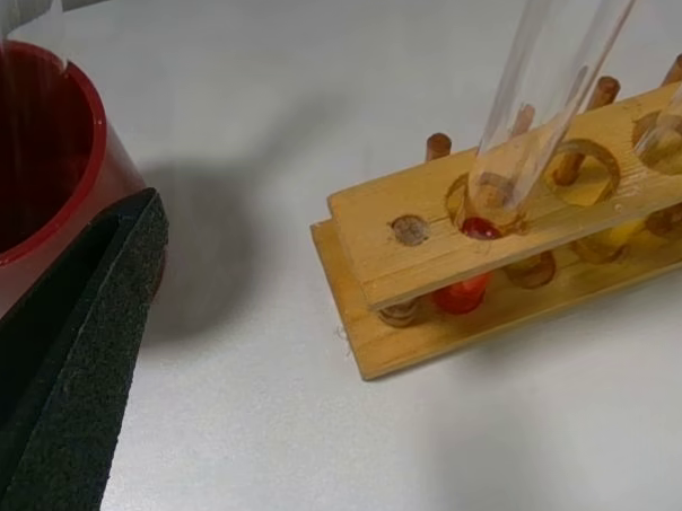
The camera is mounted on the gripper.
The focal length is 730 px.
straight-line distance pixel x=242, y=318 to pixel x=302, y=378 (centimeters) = 3.4
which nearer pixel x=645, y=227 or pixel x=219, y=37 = pixel x=645, y=227
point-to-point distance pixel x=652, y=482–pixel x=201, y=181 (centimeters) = 21.0
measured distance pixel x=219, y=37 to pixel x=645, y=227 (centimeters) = 20.8
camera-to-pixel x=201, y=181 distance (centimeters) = 31.1
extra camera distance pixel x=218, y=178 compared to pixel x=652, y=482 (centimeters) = 5.9
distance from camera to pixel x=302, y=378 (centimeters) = 27.5
